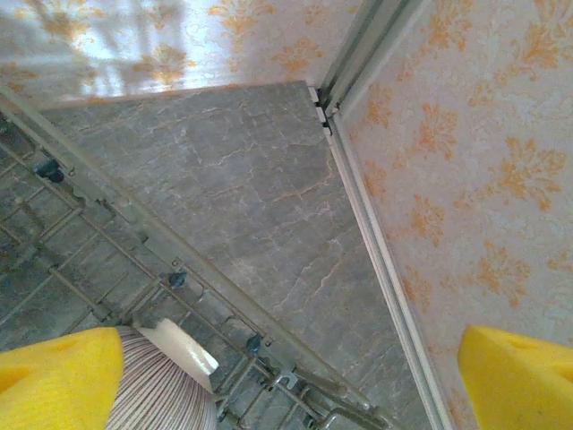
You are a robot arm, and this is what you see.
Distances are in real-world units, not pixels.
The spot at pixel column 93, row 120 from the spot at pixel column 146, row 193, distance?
9.4 cm
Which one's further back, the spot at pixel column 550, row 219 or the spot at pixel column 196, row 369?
the spot at pixel column 550, row 219
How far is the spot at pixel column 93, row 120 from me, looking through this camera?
34.7 cm
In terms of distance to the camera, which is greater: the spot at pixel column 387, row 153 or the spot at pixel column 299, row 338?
the spot at pixel column 387, row 153
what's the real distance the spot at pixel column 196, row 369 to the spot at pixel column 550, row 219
26.3 cm
